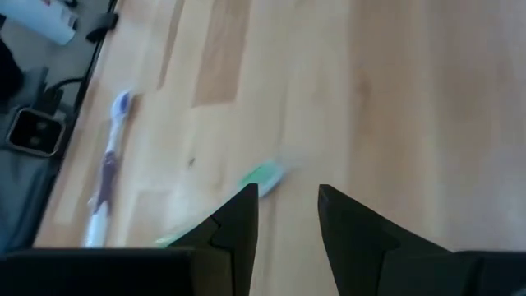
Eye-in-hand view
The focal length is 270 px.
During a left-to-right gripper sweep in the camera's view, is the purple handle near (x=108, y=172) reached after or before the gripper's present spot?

before

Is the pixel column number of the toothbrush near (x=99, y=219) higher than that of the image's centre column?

no

